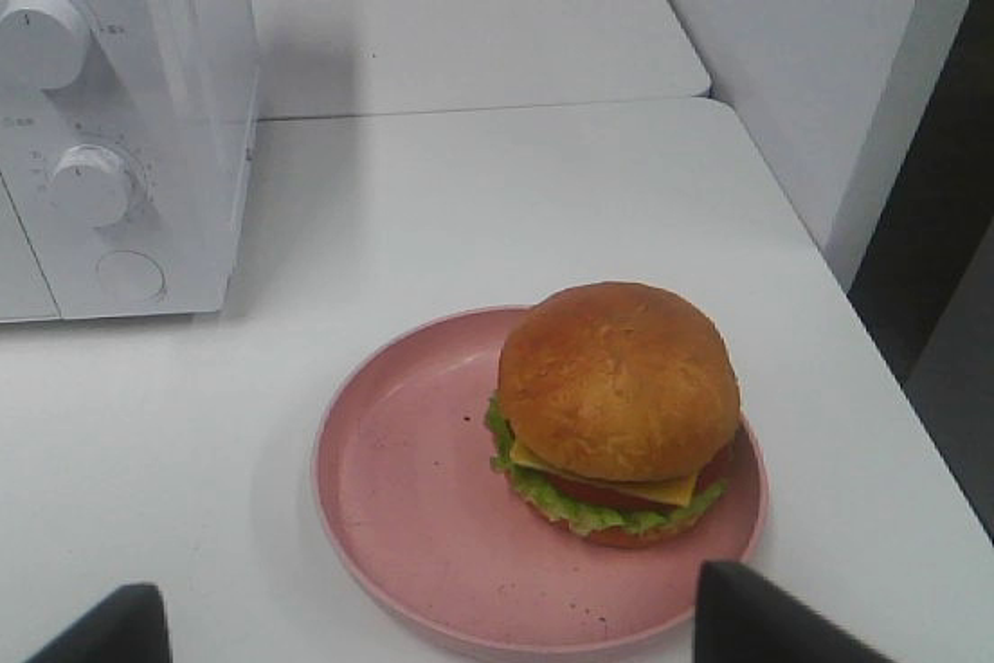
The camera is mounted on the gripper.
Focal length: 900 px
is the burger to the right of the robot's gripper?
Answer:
yes
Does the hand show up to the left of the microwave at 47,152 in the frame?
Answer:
no
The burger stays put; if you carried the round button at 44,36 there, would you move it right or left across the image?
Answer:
right
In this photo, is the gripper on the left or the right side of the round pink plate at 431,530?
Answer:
left
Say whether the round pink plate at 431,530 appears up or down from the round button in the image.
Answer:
down
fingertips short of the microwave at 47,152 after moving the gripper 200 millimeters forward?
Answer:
yes
